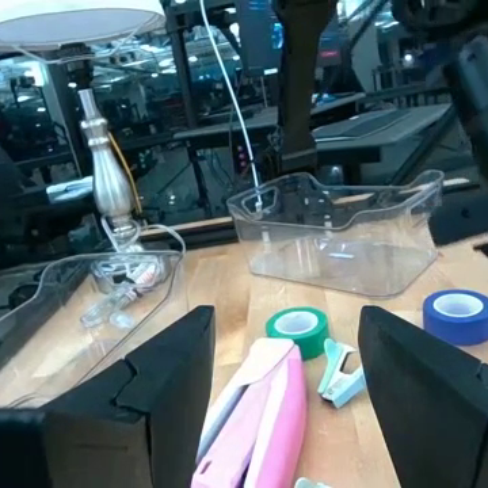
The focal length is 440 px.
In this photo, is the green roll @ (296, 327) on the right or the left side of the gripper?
Right
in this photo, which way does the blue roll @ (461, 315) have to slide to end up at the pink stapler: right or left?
Left
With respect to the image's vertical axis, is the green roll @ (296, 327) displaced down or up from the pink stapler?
Up
